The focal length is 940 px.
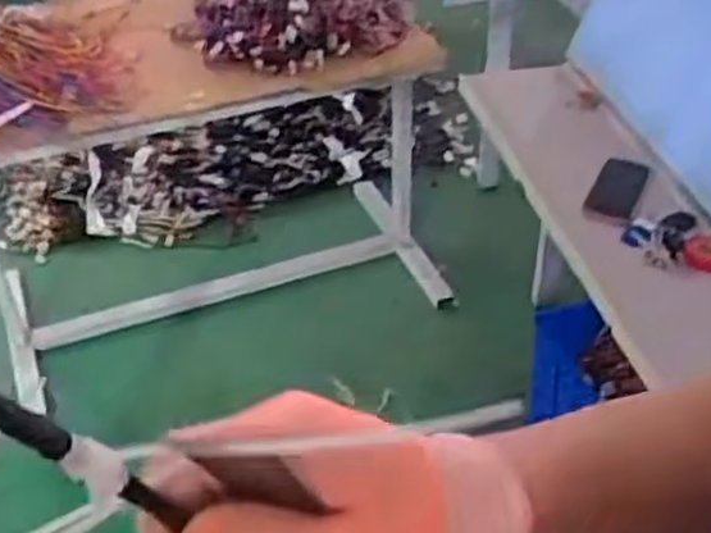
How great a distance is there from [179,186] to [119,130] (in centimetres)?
71.0

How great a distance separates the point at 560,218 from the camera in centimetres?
143.8

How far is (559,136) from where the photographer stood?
4.932 feet

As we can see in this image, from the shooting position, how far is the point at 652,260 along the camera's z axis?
4.076 ft

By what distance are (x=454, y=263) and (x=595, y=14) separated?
2.588 feet

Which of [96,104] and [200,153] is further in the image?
[200,153]

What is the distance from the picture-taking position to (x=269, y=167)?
7.487ft

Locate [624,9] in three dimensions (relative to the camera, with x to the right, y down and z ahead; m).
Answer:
(0.378, -0.361, 1.334)

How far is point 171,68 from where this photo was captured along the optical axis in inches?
63.40

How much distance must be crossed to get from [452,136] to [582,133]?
2.901 feet

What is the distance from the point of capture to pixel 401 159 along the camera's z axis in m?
2.31

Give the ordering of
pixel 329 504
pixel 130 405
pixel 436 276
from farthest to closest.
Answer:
pixel 436 276 → pixel 130 405 → pixel 329 504

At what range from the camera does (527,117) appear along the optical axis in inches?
59.96

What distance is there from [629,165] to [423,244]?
81.8 cm

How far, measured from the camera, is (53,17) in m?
1.69

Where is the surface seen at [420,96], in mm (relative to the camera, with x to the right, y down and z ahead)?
(162, -421, 2345)

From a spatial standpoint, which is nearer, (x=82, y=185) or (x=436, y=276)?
(x=436, y=276)

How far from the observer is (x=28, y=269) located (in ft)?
6.88

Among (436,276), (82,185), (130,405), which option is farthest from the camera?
(82,185)

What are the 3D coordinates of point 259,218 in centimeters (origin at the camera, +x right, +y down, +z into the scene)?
(-22.3, -11.1, 218.6)

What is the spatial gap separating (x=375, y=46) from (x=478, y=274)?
66.0cm

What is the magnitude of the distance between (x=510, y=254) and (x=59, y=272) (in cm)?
101.6

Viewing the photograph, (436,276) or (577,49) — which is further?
(436,276)
